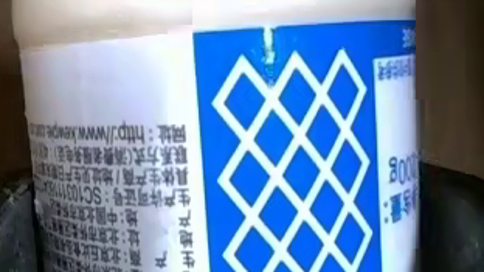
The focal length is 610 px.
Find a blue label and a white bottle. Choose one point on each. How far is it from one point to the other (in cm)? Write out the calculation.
Blue label: at (286, 92), depth ≈ 7.2 cm
White bottle: at (217, 42), depth ≈ 7.1 cm
Difference across the image ≈ 1.0 cm
Depth difference = 7.2 − 7.1 = 0.1 cm
Total distance = √(difference across the image² + depth difference²) = √(1.0² + 0.1²) = 1.0 cm
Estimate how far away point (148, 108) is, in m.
0.07
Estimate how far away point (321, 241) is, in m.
0.07
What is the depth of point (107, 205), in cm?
7.6
